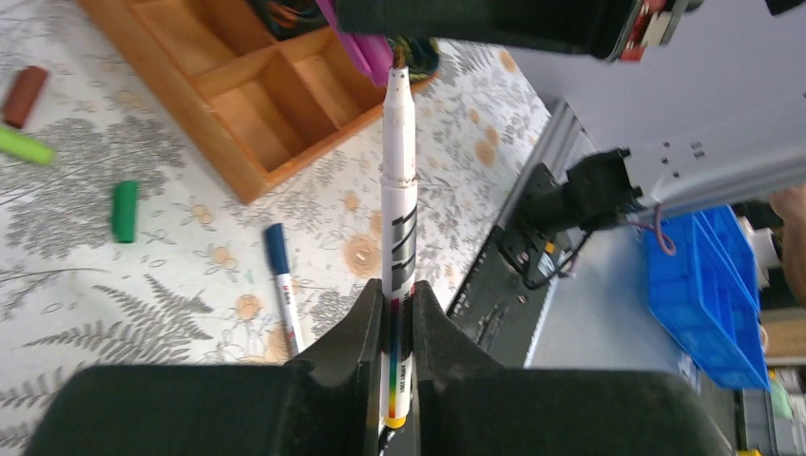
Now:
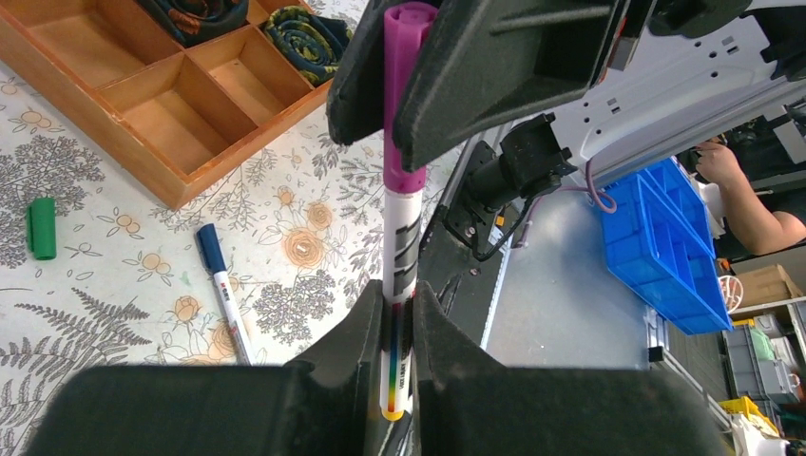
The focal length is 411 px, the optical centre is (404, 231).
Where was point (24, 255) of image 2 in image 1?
[105, 236]
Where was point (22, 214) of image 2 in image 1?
[108, 194]
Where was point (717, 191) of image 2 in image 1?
[768, 239]
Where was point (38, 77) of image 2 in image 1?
[138, 58]
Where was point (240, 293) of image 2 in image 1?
[299, 297]
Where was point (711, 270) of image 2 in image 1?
[754, 323]
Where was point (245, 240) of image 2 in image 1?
[309, 243]
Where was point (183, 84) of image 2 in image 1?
[269, 76]
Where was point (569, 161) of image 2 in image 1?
[638, 201]
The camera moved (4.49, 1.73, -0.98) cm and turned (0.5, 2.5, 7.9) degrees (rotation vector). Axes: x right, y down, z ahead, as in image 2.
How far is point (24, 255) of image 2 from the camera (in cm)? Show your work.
In image 1: (105, 236)
Lens distortion: small
Without the rotation = (105, 236) rotated by (-0.5, -2.5, -7.9) degrees = (80, 284)
Parallax in x = 80 - 24 = 56 px
Pixels from centre = 80 - 404 = -324 px
Depth = (focal length * move right - pixels from centre * move ahead) / parallax = (411 * 4.49 - (-324) * (-0.98)) / 56 = (1845.39 - 317.52) / 56 = 1527.87 / 56 = 27.3 cm
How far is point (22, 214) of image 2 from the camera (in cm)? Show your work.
In image 1: (108, 194)
Lens distortion: small
Without the rotation = (108, 194) rotated by (-0.5, -2.5, -7.9) degrees = (78, 240)
Parallax in x = 78 - 22 = 56 px
Pixels from centre = 78 - 404 = -326 px
Depth = (focal length * move right - pixels from centre * move ahead) / parallax = (411 * 4.49 - (-326) * (-0.98)) / 56 = (1845.39 - 319.48) / 56 = 1525.91 / 56 = 27.2 cm
